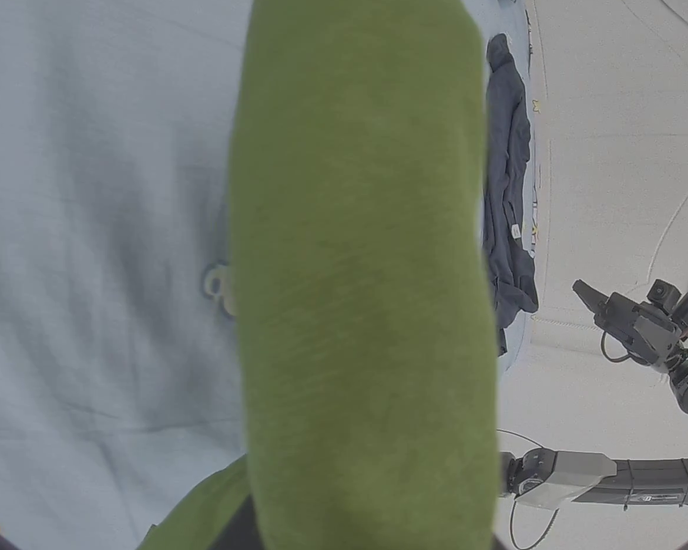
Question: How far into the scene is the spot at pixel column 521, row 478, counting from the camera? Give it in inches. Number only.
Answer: 16.1

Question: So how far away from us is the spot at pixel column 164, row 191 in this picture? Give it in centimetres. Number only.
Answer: 14.8

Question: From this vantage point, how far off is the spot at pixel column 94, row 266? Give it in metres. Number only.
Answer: 0.128

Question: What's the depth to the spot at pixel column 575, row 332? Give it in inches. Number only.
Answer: 28.5

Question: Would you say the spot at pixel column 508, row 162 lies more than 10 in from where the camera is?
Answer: Yes

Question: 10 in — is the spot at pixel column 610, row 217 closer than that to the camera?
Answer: No

